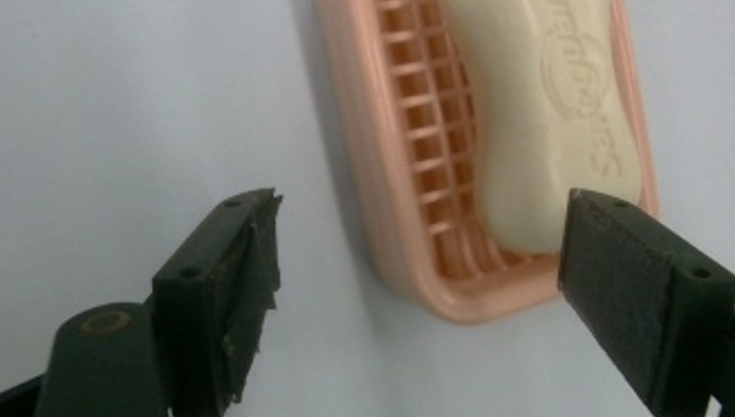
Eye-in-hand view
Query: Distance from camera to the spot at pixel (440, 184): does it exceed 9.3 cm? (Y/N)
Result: Y
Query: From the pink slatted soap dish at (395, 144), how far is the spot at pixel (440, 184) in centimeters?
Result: 2.8 cm
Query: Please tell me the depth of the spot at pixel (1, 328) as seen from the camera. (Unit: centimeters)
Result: 13.6 cm
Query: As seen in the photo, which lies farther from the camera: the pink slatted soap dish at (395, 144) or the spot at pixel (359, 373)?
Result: the spot at pixel (359, 373)
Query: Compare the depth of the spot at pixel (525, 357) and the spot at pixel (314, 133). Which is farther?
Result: the spot at pixel (525, 357)
